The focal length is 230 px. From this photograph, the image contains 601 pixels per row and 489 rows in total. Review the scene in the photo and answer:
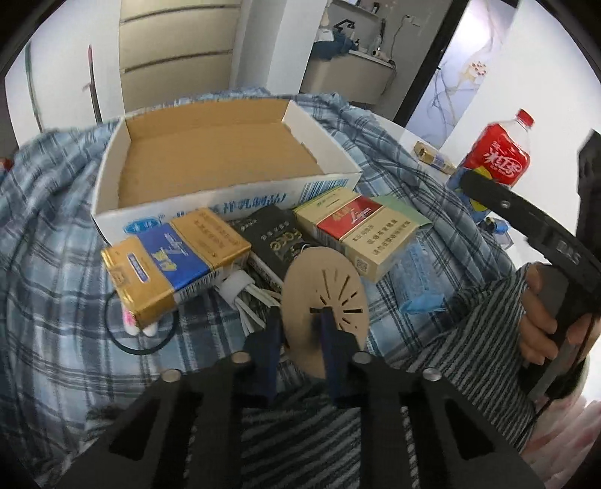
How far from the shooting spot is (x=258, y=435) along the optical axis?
0.091m

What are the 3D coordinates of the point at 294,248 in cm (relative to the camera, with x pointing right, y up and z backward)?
(-0.4, 0.4, -16.5)

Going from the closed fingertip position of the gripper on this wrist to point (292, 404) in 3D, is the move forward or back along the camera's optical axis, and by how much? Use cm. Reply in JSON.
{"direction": "back", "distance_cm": 2.0}

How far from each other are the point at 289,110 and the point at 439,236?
26.8 cm

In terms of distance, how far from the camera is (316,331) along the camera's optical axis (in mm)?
118

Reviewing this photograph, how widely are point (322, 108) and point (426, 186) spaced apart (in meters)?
0.215

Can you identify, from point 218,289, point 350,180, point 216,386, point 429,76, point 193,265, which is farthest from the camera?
point 429,76

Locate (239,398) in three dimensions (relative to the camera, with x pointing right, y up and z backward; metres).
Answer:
(-0.020, -0.047, -0.063)

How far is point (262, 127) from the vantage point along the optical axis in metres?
0.288

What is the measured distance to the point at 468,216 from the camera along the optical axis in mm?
238

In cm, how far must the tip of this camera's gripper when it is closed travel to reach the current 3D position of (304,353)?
2.6

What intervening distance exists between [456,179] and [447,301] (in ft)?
0.698

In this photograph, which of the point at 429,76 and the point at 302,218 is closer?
the point at 302,218

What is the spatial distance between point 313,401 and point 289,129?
0.324 meters

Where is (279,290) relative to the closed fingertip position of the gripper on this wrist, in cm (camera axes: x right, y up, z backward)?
(-1.4, 1.1, -2.2)

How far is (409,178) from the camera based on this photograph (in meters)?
0.274

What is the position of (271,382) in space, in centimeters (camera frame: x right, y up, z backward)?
(-1.0, -4.4, -7.0)

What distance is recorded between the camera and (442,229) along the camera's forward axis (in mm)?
244

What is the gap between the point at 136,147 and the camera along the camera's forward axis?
213mm

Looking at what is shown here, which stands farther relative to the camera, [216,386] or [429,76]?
[429,76]

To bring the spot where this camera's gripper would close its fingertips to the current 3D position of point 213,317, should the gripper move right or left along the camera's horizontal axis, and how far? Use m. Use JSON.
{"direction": "left", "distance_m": 0.059}

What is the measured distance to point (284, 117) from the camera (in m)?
0.300

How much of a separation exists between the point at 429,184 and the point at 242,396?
0.978ft

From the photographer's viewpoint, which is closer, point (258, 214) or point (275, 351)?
point (275, 351)

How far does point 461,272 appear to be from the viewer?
23.1 cm

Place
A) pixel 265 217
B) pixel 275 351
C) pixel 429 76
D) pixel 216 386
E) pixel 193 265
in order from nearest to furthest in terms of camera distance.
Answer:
pixel 216 386 < pixel 275 351 < pixel 193 265 < pixel 265 217 < pixel 429 76

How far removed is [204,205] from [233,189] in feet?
0.082
